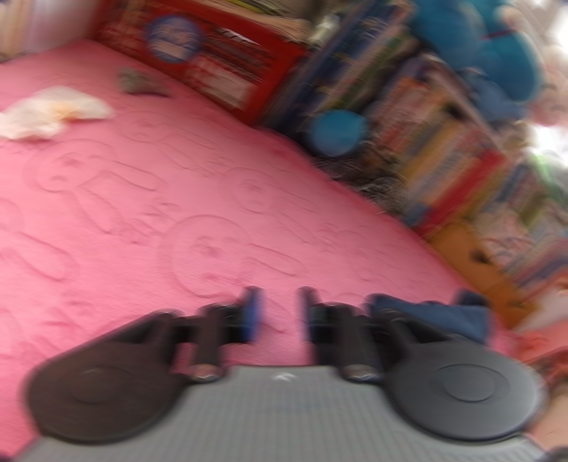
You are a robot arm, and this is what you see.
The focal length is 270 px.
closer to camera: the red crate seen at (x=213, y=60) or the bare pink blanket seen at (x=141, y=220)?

the bare pink blanket

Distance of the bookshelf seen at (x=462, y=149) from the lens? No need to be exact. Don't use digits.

three hundred fifty-four millimetres

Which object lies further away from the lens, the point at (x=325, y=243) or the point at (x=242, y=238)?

the point at (x=325, y=243)

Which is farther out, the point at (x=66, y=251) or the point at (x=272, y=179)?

the point at (x=272, y=179)

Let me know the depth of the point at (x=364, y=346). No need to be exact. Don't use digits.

sixty-nine millimetres

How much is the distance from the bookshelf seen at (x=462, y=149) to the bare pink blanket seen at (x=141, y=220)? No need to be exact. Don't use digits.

four hundred fifty-five millimetres

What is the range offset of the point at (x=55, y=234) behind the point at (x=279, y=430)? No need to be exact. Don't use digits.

seventy-two millimetres

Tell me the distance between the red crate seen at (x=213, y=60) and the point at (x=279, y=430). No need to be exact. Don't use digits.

three hundred seventy-eight millimetres

